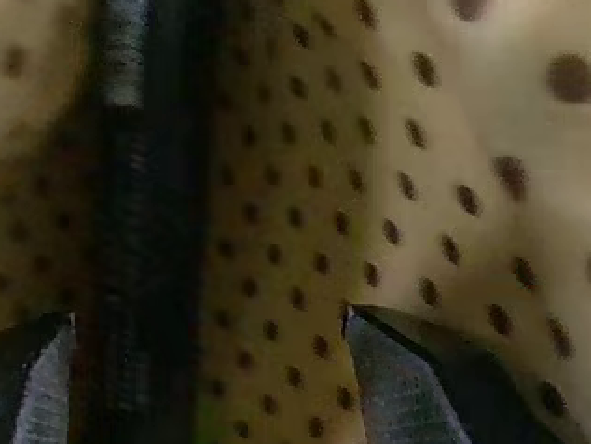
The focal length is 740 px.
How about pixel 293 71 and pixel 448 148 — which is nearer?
pixel 448 148

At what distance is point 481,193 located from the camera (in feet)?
0.256

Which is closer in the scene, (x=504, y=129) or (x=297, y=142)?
(x=504, y=129)

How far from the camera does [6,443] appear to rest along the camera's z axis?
0.063 metres

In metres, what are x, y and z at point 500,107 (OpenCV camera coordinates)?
(0.017, -0.010, 0.068)

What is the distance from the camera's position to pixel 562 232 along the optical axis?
67 millimetres

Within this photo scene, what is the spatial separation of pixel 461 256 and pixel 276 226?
0.046 m

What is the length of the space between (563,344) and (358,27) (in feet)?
0.154

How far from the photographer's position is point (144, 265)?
0.117 metres

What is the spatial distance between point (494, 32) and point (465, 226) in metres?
0.026

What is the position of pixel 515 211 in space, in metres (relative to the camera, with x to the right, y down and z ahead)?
(0.020, -0.001, 0.073)

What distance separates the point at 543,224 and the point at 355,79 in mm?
42

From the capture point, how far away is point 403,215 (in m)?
0.100

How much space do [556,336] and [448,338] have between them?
1.7 cm

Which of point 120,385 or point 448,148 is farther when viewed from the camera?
point 120,385

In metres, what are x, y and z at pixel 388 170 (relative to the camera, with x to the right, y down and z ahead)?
(0.012, -0.007, 0.100)

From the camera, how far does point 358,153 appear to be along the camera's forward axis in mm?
107

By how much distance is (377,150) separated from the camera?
10.2 cm

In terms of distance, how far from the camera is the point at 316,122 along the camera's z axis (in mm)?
116

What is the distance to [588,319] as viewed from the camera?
6.7 cm
